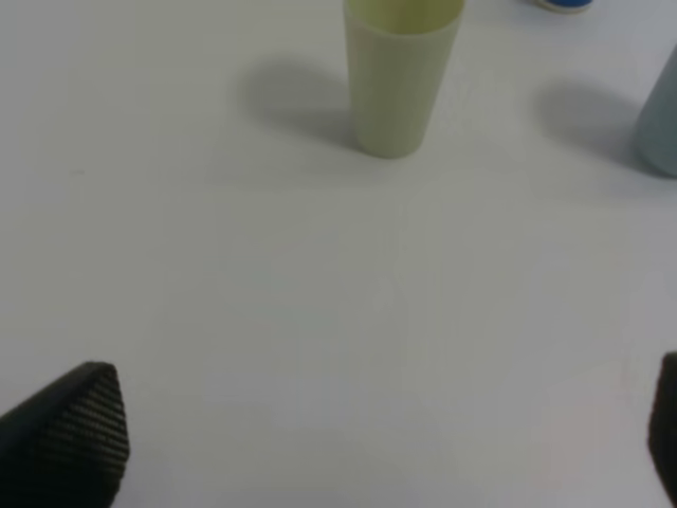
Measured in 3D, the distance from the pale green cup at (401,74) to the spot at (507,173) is twelve centimetres.
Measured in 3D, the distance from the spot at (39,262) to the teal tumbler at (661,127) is forty centimetres.
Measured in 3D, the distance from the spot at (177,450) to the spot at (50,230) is eighteen centimetres.
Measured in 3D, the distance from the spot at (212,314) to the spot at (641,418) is twenty-four centimetres.
